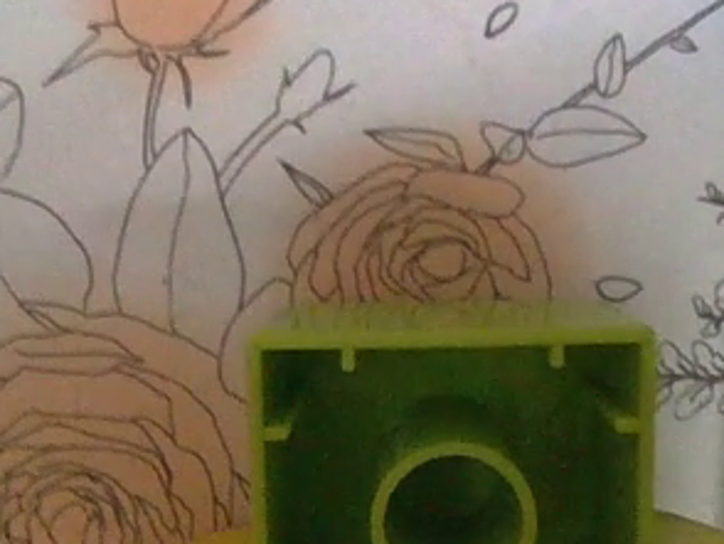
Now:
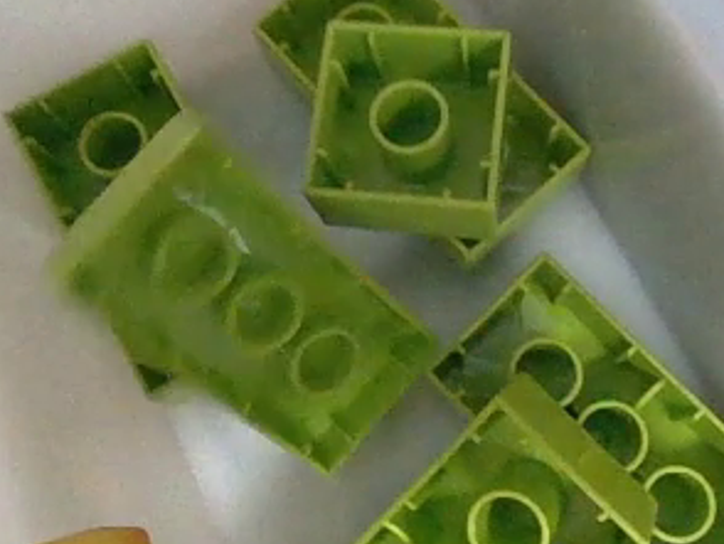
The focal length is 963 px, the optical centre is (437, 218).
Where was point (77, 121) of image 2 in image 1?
out of view
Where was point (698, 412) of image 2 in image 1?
out of view
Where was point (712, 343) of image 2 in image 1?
out of view
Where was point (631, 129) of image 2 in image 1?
out of view
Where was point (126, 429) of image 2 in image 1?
out of view
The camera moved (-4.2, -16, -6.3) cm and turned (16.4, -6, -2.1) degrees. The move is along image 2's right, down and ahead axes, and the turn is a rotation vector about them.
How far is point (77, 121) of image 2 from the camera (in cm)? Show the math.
In image 1: out of view, so can't triangulate
Estimated depth: about 18.6 cm
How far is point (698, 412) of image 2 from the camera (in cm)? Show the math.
In image 1: out of view, so can't triangulate
Estimated depth: about 16.5 cm
